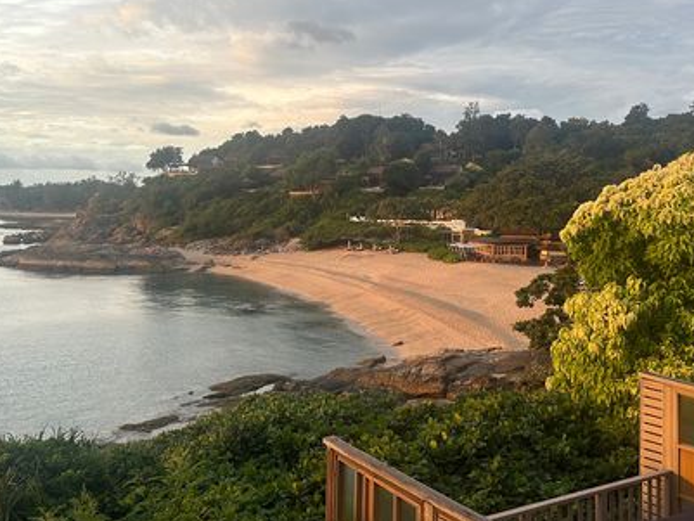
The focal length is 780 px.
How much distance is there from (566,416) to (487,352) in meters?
14.7

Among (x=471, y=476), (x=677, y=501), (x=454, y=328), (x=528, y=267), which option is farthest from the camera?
(x=528, y=267)

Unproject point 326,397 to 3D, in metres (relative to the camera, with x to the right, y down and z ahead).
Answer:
(-0.33, 2.19, 12.85)

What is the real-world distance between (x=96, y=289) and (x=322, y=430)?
4295 centimetres

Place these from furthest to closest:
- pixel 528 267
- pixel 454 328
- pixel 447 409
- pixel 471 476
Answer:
pixel 528 267, pixel 454 328, pixel 447 409, pixel 471 476

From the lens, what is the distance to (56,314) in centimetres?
4020

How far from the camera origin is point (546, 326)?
20381mm

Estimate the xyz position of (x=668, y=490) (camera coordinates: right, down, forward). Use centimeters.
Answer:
(314, 223, 784)

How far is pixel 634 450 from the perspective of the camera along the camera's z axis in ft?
35.3

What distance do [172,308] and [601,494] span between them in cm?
3661

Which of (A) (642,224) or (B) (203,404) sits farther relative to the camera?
(B) (203,404)

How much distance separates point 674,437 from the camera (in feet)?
25.4

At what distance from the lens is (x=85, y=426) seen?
21.3 meters

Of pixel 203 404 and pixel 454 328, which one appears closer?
pixel 203 404

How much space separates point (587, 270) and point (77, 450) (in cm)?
882

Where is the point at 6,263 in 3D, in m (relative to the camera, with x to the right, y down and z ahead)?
(-28.39, 0.25, 65.69)

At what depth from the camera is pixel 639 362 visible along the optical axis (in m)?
12.6

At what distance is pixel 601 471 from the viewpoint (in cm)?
1037

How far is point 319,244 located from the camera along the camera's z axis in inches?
2620

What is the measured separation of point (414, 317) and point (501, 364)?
45.4 feet

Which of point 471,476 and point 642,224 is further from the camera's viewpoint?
point 642,224

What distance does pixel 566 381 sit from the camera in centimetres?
1326

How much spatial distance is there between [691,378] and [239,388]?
51.7 ft
